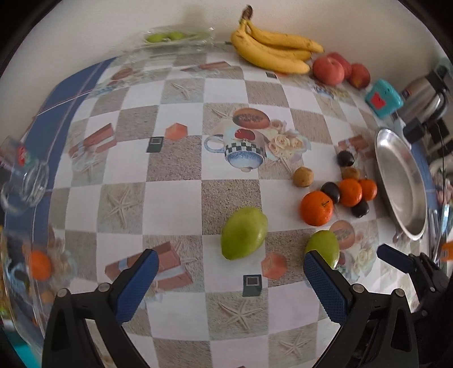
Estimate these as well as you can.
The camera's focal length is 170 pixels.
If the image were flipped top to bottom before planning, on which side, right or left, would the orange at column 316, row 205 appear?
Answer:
right
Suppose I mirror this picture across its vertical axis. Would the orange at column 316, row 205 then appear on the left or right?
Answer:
left
